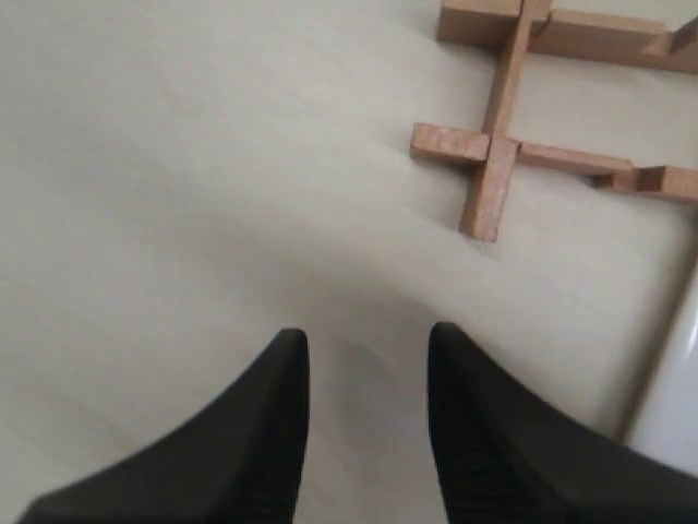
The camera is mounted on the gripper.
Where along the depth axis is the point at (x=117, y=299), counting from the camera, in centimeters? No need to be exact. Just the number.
16
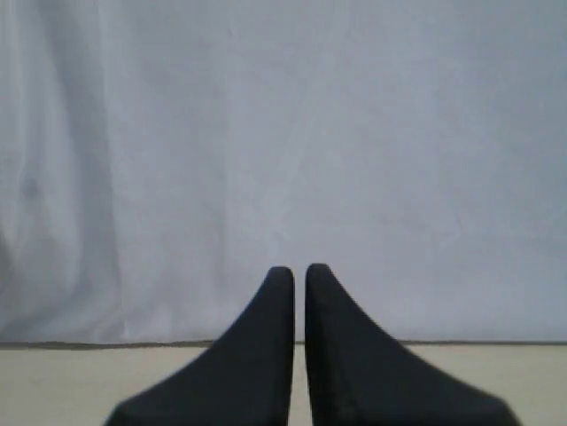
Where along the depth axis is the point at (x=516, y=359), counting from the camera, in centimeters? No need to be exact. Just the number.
64
